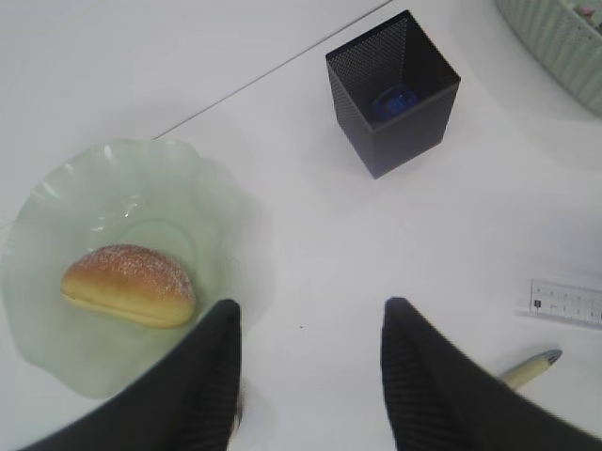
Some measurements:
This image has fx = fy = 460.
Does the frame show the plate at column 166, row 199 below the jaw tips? No.
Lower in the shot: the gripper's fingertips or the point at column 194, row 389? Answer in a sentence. The point at column 194, row 389 is lower in the shot.
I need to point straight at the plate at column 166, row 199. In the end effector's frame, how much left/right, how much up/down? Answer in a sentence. Go 5.3 in left and 3.0 in down.
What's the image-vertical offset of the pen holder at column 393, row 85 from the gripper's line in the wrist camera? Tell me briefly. Estimate: 1.1 in up.
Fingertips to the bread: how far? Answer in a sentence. It's 11.3 in.
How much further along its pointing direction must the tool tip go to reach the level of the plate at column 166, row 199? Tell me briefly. Still 12.3 in.
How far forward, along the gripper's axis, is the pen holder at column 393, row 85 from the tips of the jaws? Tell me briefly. About 13.5 in.
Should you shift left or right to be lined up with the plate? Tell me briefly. Left, I think.
